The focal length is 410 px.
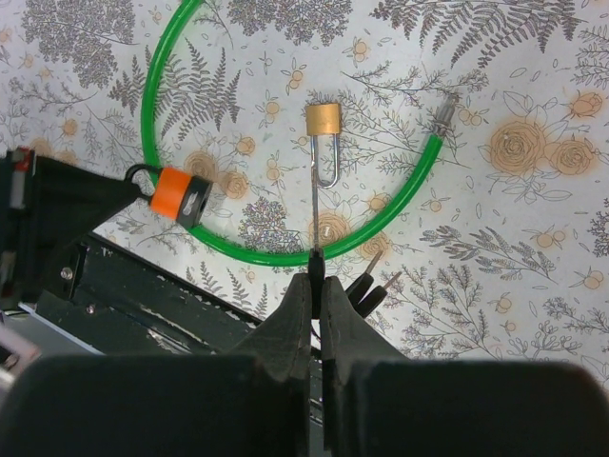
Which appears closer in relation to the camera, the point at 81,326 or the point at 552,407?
the point at 552,407

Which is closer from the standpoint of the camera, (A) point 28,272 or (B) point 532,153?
(A) point 28,272

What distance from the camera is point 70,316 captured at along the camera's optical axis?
494 mm

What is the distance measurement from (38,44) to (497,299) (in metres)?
0.548

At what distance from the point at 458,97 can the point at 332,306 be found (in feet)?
0.914

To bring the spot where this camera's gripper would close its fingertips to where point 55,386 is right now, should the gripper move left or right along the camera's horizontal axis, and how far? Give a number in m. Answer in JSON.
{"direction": "left", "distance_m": 0.025}

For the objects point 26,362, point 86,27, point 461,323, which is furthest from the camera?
point 86,27

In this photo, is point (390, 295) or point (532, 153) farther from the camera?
point (390, 295)

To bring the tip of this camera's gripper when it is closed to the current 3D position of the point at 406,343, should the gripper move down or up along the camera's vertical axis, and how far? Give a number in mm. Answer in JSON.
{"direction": "down", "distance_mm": 83}

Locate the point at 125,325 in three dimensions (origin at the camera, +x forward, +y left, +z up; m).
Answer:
(0.467, 0.201, -0.109)

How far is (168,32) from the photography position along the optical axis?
40.4cm

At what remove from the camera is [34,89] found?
1.577ft

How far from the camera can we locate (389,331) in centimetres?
37.0

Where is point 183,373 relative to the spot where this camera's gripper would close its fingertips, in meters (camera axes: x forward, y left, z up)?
(-0.115, 0.015, 0.008)

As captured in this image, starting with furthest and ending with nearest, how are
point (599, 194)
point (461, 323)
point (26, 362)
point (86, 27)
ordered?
point (86, 27) → point (461, 323) → point (599, 194) → point (26, 362)

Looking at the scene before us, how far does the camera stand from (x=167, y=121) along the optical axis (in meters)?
0.425

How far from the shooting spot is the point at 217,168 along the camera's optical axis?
1.351 feet

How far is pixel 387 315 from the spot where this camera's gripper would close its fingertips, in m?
0.239

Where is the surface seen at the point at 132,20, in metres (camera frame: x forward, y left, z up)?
(0.427, 0.175, 0.212)

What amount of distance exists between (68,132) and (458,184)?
1.378 feet

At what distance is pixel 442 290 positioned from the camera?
35.1 cm

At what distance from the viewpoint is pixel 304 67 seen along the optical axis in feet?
1.218

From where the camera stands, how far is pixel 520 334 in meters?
0.333

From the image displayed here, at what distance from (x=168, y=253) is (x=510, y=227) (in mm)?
333

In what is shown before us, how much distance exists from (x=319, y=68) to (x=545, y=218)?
229 millimetres

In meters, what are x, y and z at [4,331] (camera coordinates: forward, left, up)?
(0.263, 0.189, -0.065)

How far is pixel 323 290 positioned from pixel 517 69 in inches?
11.22
